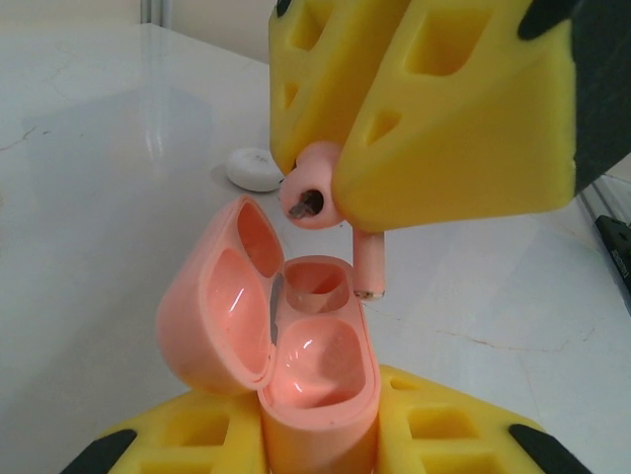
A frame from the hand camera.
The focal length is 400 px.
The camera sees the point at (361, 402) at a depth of 6.4 cm.
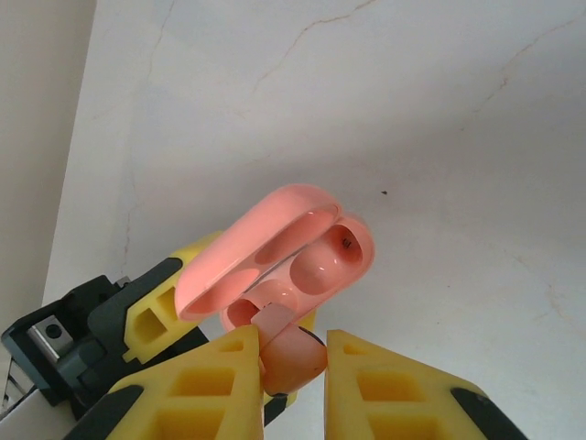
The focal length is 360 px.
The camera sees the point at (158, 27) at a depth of 41.7 cm.
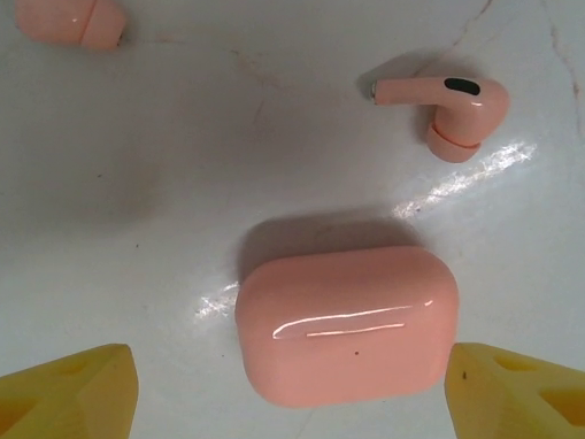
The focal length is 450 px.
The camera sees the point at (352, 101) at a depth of 11.4 cm.
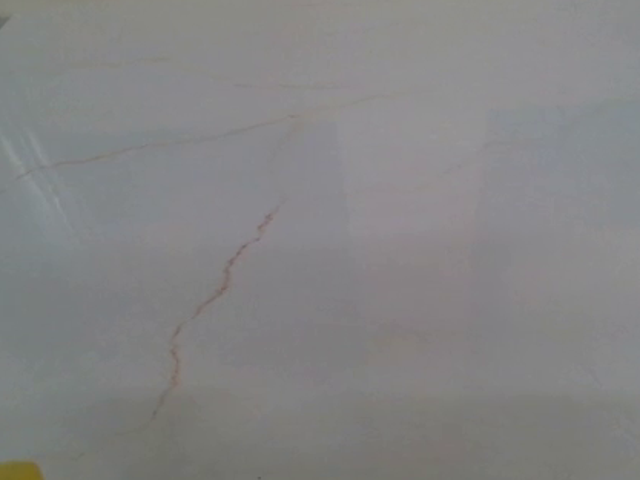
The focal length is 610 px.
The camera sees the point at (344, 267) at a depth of 21.8 cm.
